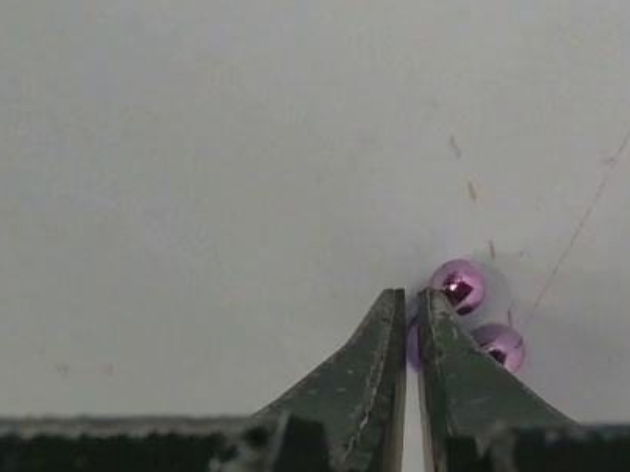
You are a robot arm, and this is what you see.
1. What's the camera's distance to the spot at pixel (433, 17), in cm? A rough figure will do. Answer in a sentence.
The estimated depth of the spot at pixel (433, 17) from the camera is 14 centimetres.
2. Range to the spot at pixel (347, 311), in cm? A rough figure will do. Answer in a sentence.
The distance between the lens and the spot at pixel (347, 311) is 15 centimetres.
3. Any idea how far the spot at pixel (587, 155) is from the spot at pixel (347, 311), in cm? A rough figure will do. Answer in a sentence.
The segment joining the spot at pixel (587, 155) and the spot at pixel (347, 311) has a length of 7 centimetres.
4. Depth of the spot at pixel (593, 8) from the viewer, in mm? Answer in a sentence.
The camera sees the spot at pixel (593, 8) at a depth of 151 millimetres.
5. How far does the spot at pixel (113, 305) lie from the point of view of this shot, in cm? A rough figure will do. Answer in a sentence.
Measured from the camera, the spot at pixel (113, 305) is 14 centimetres away.
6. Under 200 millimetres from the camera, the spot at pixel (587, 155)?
Yes
